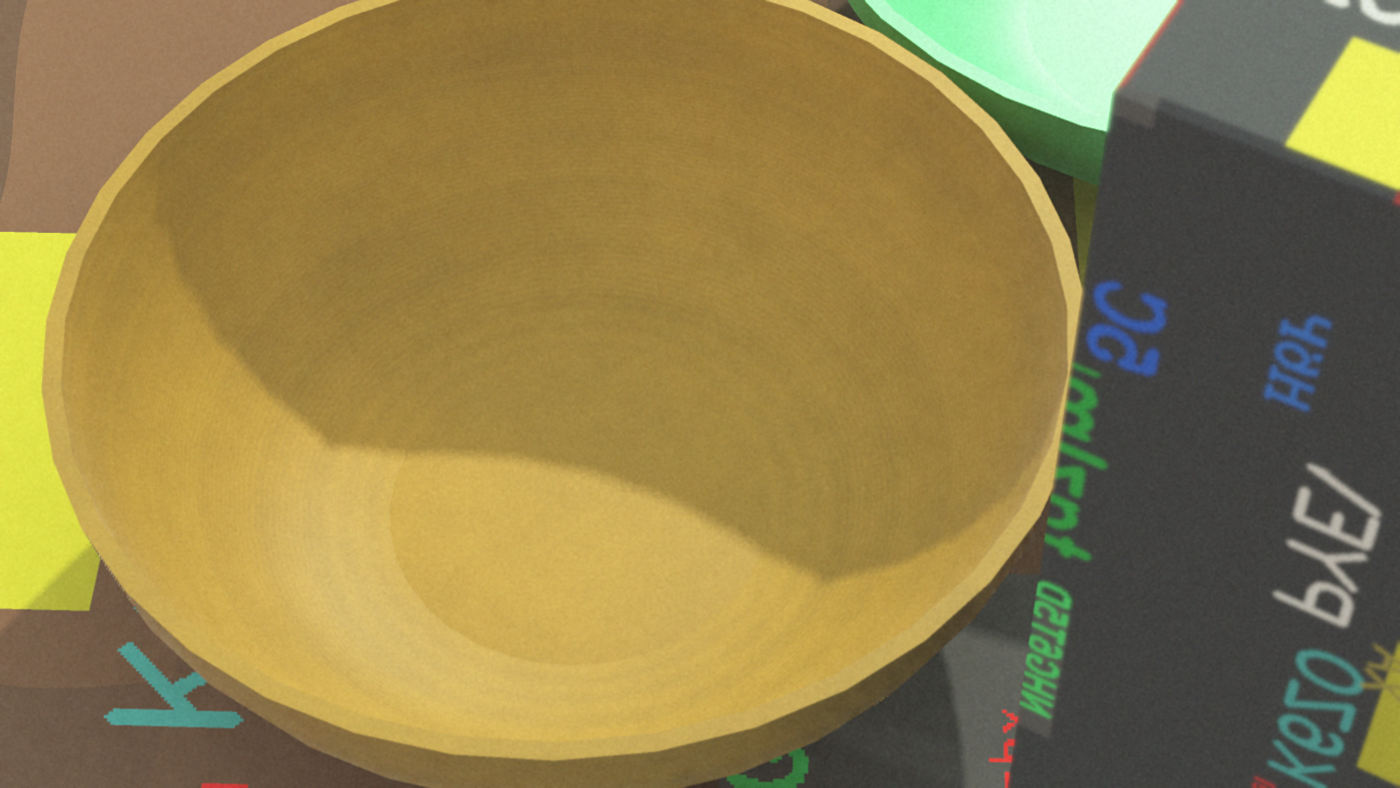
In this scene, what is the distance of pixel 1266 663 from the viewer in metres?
0.28

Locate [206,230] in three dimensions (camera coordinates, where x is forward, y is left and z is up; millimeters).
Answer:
(472, 85, 28)

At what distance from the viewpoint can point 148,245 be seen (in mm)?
460

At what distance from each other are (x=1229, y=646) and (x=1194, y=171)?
6.5 cm

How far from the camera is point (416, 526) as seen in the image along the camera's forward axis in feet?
1.54

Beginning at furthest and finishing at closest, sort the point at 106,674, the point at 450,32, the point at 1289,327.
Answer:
1. the point at 450,32
2. the point at 106,674
3. the point at 1289,327

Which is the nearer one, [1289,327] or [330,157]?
[1289,327]

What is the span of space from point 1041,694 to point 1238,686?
2.7 cm

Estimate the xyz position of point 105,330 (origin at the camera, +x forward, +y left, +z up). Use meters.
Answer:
(0.448, 0.097, 0.010)

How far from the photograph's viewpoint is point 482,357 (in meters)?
0.49

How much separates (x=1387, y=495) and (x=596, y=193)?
0.869ft

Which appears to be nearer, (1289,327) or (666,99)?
(1289,327)

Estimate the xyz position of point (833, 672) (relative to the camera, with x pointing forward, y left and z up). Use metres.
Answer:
(0.435, -0.021, -0.044)

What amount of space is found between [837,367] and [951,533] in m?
0.05

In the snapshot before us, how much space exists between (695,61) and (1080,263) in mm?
83

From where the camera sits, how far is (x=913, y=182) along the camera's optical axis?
47.6 centimetres

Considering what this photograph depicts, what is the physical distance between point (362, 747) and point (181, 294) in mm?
111

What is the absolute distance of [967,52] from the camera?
53.6cm

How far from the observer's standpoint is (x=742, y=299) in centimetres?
49.4

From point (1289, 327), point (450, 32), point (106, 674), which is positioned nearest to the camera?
point (1289, 327)

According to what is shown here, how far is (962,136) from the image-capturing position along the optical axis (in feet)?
1.52

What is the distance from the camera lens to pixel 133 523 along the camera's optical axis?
43.4cm
